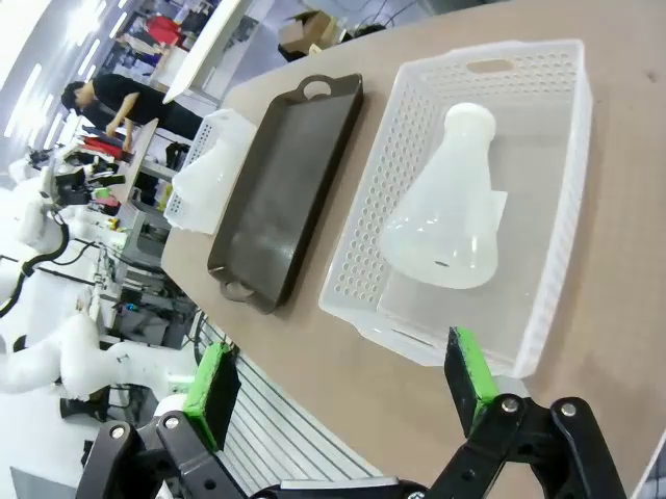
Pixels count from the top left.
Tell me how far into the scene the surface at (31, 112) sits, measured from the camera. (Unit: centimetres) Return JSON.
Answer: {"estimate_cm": 392.4}
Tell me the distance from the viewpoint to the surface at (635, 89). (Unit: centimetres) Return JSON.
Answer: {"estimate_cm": 24.6}
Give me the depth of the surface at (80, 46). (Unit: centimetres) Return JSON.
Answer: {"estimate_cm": 398.8}
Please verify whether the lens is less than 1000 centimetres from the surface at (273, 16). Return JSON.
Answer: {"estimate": true}
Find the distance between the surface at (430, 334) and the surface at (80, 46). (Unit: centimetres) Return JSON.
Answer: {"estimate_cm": 616.6}
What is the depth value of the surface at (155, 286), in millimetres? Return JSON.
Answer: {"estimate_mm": 2784}
